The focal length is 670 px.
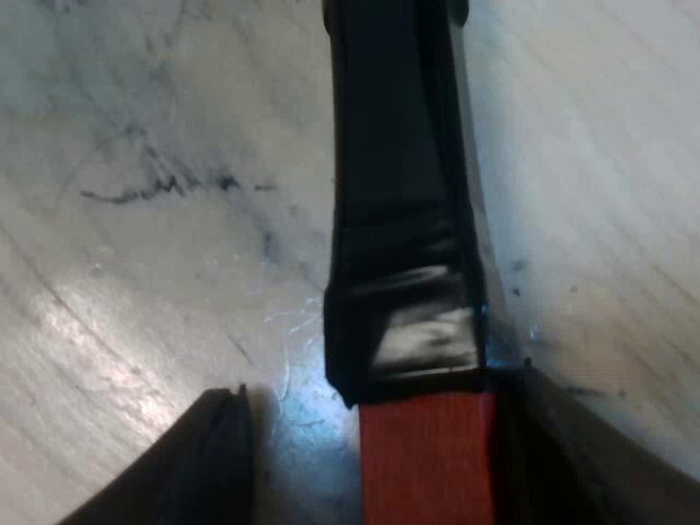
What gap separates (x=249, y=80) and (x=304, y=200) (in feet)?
0.093

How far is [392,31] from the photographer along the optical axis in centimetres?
11.0

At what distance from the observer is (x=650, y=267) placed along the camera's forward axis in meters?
0.130

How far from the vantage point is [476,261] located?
9.9cm

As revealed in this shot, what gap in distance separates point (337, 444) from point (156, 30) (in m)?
0.093

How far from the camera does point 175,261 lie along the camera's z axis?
0.134 m

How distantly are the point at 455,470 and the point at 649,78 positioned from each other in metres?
0.090

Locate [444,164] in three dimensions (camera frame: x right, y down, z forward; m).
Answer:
(0.013, -0.017, 0.103)

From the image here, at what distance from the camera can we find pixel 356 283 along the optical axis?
3.93 inches

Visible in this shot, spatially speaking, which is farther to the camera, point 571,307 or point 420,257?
point 571,307

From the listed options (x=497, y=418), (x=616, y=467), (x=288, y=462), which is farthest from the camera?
(x=288, y=462)

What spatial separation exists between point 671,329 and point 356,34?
8.0cm

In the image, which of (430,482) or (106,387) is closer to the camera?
(430,482)

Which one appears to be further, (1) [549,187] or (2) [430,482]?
(1) [549,187]

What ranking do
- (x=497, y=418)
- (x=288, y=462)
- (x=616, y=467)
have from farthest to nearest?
(x=288, y=462)
(x=497, y=418)
(x=616, y=467)

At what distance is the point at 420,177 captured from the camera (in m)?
0.103

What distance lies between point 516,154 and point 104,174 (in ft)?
0.275

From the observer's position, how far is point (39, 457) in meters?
0.130

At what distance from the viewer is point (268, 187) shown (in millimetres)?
136

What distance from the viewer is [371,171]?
0.105 m

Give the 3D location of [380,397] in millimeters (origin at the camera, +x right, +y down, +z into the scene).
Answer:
(3, 19, 100)

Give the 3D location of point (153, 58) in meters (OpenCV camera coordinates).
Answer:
(-0.043, -0.045, 0.141)

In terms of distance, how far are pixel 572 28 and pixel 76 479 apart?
0.133 m
